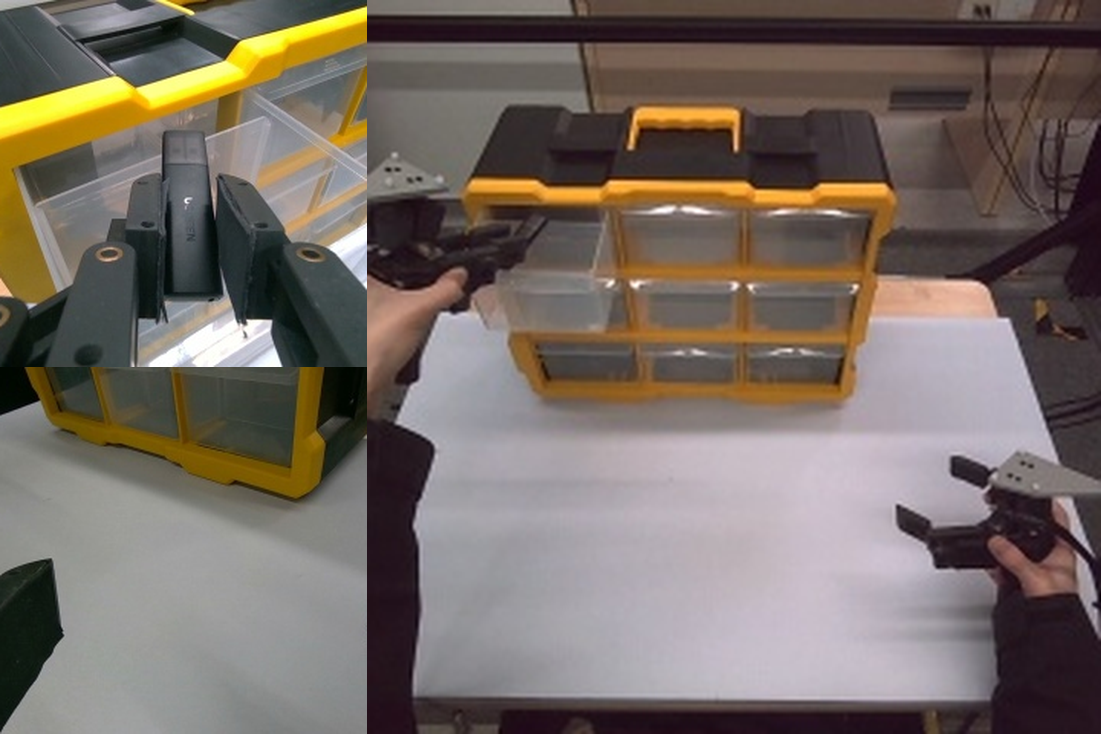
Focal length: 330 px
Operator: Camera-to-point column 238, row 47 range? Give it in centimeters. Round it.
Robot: 16 cm
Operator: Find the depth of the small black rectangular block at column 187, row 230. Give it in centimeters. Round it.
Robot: 10 cm
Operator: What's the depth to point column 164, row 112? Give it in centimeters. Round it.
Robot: 15 cm
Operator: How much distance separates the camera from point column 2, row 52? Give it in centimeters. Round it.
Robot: 16 cm
